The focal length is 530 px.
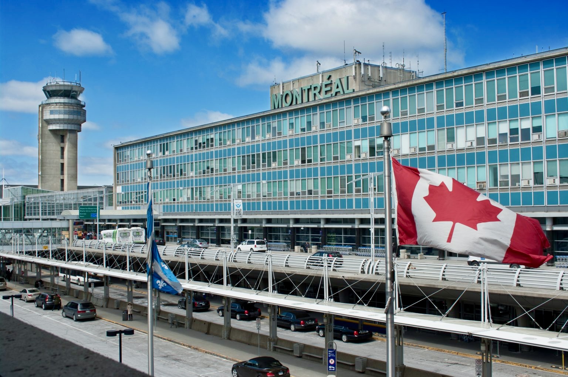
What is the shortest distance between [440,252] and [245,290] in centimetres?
2794

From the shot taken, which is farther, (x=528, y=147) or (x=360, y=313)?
(x=528, y=147)

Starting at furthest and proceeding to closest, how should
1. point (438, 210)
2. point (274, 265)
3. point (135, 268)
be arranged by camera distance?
point (135, 268), point (274, 265), point (438, 210)

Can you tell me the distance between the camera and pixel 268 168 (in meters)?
75.3

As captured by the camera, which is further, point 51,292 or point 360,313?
point 51,292

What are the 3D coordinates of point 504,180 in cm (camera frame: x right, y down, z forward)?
(2145, -81, 5134)

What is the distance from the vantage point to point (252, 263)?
40.8 metres

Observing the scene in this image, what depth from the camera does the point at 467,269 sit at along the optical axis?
1078 inches

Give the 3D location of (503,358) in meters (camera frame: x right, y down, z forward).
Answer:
(12.91, 10.03, 31.16)

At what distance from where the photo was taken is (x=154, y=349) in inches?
1380

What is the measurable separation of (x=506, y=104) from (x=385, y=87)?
46.0 ft

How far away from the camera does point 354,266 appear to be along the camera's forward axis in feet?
109

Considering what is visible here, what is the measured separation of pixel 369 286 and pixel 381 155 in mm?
28425

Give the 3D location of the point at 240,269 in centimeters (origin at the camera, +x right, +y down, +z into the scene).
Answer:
(-370, 701, 4544)

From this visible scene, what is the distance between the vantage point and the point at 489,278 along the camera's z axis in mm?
26469

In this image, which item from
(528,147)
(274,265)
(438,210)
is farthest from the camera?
(528,147)

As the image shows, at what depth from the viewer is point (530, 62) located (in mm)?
49594

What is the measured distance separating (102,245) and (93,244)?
102 inches

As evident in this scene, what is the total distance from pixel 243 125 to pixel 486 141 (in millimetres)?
38041

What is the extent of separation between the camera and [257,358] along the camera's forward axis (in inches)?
1057

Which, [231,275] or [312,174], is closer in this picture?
[231,275]

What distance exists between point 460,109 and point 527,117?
6916mm

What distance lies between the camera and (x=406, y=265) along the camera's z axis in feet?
99.0
